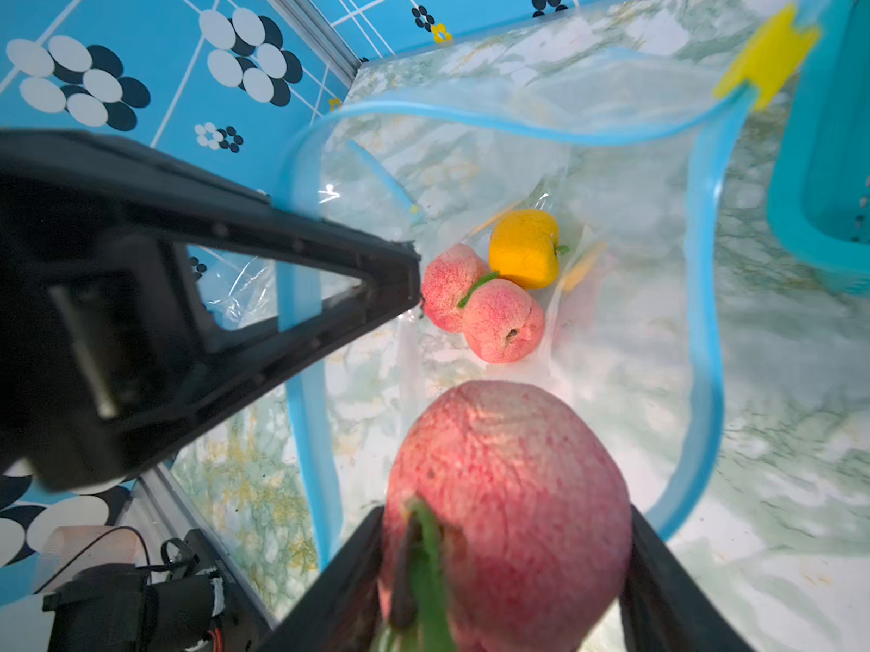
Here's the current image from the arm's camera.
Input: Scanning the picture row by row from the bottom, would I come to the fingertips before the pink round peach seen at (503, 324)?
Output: Yes.
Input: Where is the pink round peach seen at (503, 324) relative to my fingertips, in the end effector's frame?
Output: 0.9 cm right, then 4.0 cm down, then 18.5 cm forward.
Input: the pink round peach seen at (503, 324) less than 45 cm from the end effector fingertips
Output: Yes.
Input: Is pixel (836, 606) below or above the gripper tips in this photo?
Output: Below.
